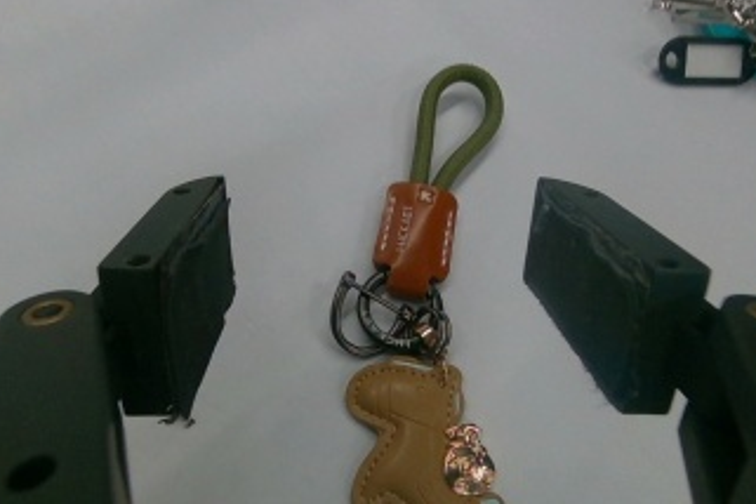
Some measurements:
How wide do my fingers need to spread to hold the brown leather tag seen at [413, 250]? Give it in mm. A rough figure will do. Around 24 mm across.
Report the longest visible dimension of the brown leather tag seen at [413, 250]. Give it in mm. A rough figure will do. I'd say 40 mm.
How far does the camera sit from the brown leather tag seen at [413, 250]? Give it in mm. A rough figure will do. It's about 167 mm away.
